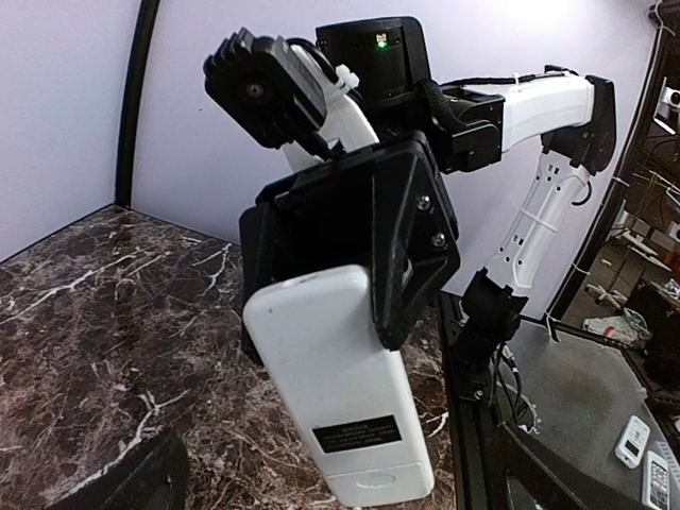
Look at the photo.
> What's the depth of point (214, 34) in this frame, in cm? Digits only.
59.9
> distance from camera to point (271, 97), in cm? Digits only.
13.9
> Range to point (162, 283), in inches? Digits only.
20.3
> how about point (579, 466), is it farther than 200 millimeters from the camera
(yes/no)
Yes.
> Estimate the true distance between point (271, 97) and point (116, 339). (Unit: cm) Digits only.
38.5
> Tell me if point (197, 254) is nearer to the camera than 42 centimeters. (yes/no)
No.
